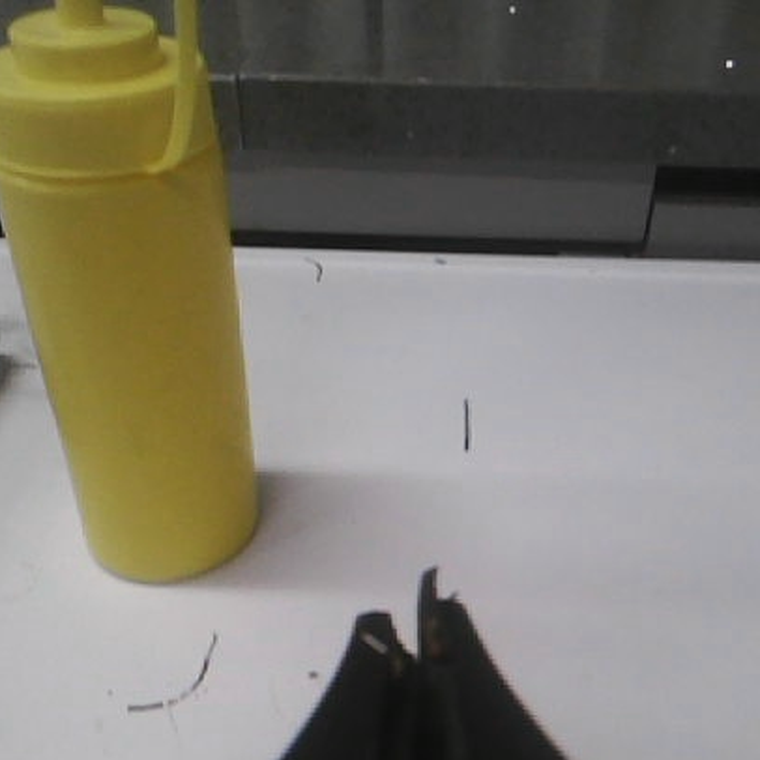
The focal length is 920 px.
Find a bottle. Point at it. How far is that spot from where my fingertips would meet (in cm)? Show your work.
Where the fingertips would meet: at (420, 680), depth ≈ 11.7 cm
Bottle: at (131, 309), depth ≈ 25.9 cm
Ahead = object depth - fingertip depth = 25.9 - 11.7 = 14.2 cm
Right of the fingertips ≈ -7.7 cm
Down from the fingertips ≈ -6.5 cm
Straight-line distance = sqrt(ahead^2 + right^2 + down^2) = sqrt(14.2^2 + (-7.7)^2 + (-6.5)^2) = 17.4 cm
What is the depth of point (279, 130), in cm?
49.0
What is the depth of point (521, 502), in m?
0.36
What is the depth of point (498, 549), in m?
0.34
